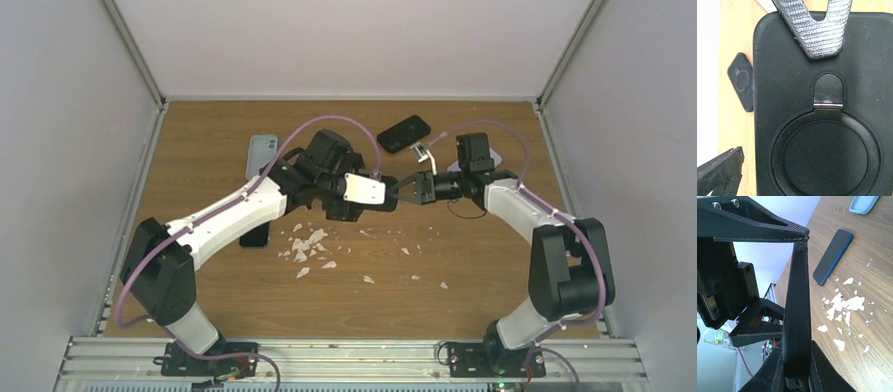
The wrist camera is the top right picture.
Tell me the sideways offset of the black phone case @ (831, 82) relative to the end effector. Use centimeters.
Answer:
Right by 0.8cm
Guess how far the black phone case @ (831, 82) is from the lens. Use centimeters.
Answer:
7.9cm
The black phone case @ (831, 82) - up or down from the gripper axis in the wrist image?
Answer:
Up
